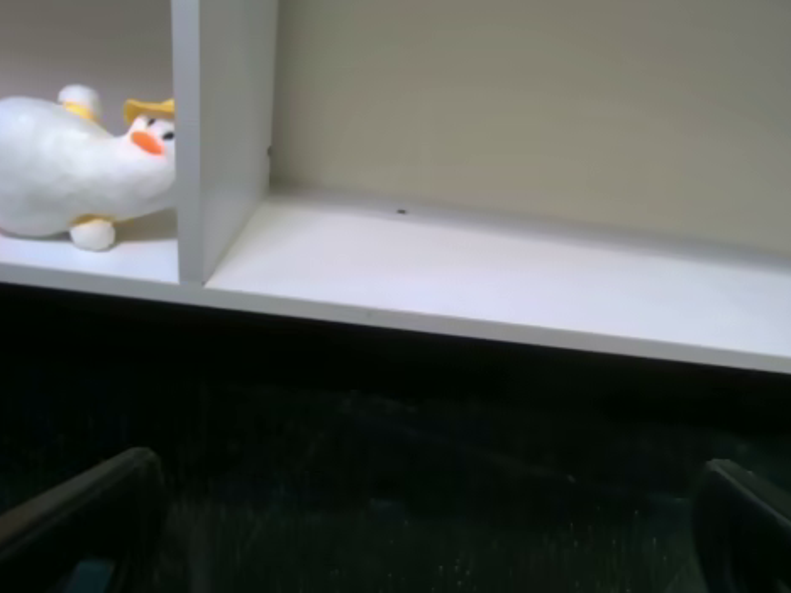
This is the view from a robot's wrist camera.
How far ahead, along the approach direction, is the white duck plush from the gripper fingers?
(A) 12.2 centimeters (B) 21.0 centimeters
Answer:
B
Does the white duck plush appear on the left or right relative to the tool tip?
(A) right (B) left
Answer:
B
